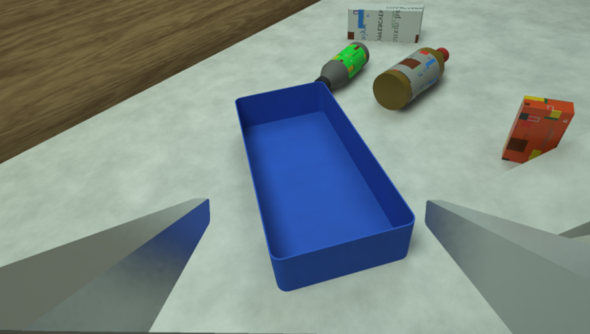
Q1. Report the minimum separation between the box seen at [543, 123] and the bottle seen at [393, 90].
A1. 15.5 cm

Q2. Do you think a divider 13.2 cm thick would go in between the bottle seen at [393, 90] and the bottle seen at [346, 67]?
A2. Nope

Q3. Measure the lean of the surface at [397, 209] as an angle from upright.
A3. 0 deg

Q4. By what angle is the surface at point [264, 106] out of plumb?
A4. 0 deg

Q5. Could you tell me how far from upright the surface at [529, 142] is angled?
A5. 0 deg

